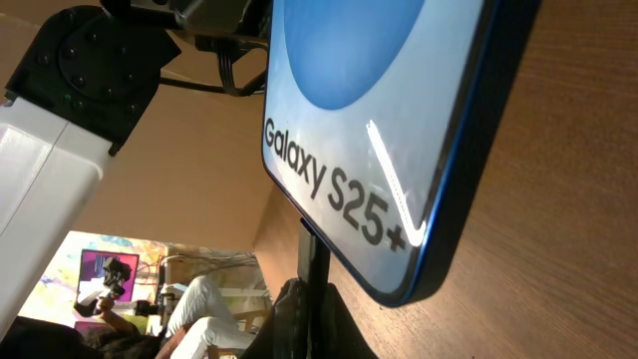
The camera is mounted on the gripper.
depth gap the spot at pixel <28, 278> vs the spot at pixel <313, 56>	13.4 centimetres
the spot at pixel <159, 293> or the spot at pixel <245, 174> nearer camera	the spot at pixel <245, 174>
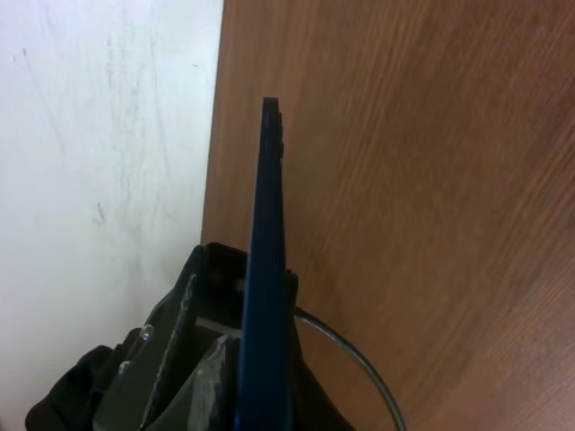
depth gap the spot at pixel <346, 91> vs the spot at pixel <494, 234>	5.6 centimetres
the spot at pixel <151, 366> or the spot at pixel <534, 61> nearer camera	the spot at pixel <151, 366>
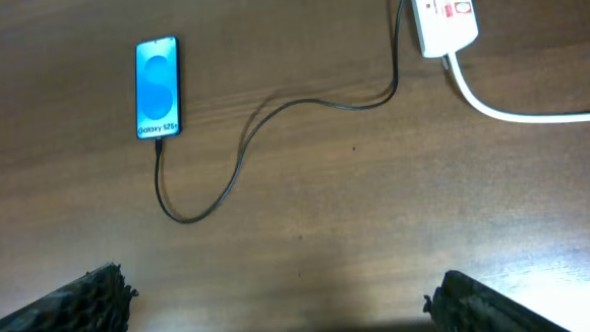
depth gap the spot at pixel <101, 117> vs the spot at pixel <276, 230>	8.0 centimetres
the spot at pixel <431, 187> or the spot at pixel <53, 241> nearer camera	the spot at pixel <431, 187>
